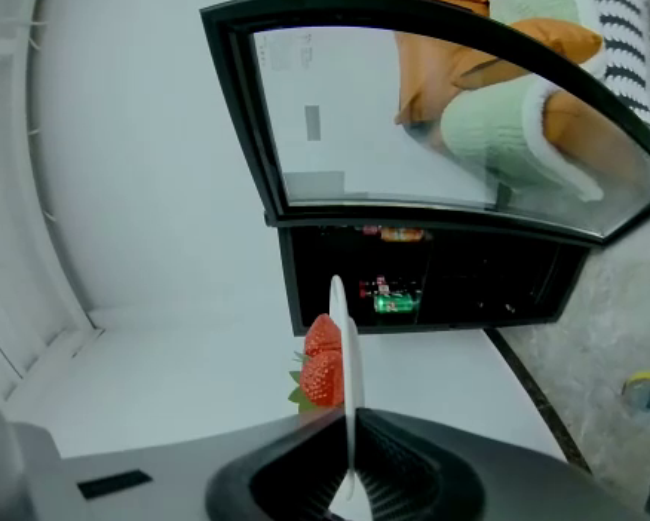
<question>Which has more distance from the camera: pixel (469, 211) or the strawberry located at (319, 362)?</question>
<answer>pixel (469, 211)</answer>
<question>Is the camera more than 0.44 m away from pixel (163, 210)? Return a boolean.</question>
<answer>true</answer>
